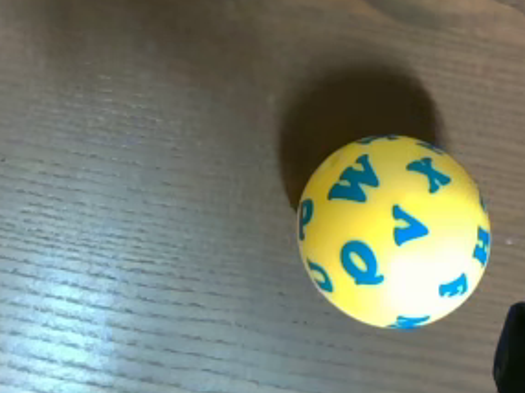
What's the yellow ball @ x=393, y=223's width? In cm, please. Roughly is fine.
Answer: 6 centimetres.
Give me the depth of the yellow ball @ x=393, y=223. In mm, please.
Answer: 182 millimetres.
